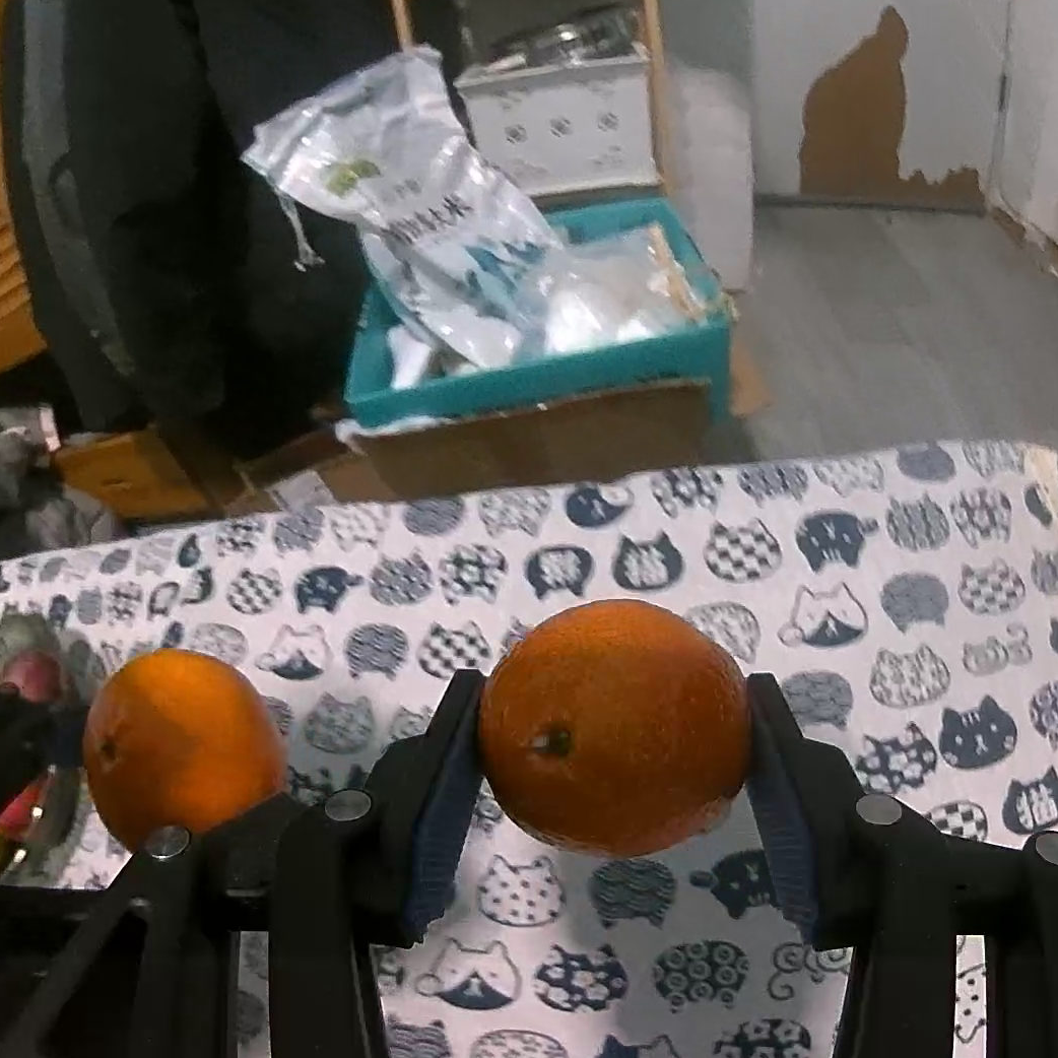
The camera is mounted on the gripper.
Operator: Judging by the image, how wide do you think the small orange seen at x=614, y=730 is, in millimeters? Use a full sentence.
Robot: The width across the small orange seen at x=614, y=730 works out to 45mm.
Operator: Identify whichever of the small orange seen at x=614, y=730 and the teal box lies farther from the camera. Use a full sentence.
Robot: For the small orange seen at x=614, y=730 versus the teal box, the deeper object is the teal box.
